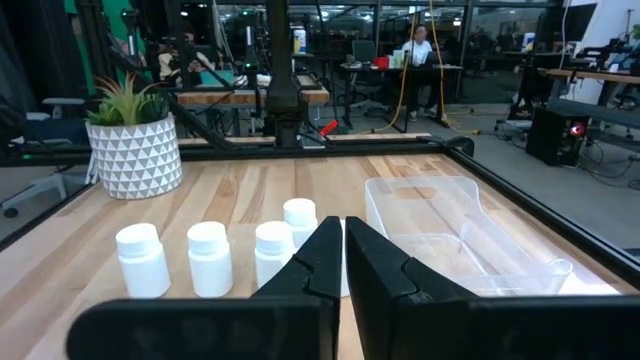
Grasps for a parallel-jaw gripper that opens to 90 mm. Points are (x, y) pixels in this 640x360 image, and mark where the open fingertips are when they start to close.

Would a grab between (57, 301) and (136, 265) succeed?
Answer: No

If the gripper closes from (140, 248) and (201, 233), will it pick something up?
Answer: No

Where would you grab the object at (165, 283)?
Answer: [[107, 268], [174, 248]]

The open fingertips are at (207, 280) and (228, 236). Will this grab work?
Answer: Yes

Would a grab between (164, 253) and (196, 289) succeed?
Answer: No

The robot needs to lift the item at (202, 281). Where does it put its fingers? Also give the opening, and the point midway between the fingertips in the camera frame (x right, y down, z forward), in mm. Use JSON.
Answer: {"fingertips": [[178, 263], [240, 250]], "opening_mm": 60, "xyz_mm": [-110, 78, 328]}

